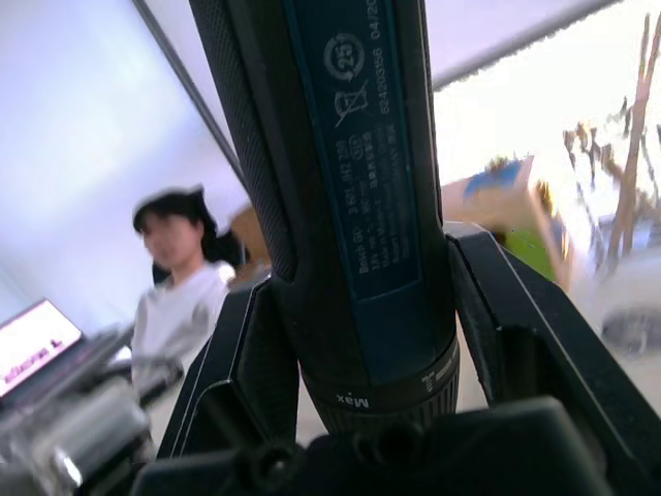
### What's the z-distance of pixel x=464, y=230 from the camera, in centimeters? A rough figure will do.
9 centimeters.

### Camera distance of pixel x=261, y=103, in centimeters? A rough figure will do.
6 centimeters.

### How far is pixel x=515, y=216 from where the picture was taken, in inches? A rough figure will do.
16 inches.

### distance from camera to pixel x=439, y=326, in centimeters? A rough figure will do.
8 centimeters.

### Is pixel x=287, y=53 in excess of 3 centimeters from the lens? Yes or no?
Yes.

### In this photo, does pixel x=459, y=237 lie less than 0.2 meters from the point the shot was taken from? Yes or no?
Yes.

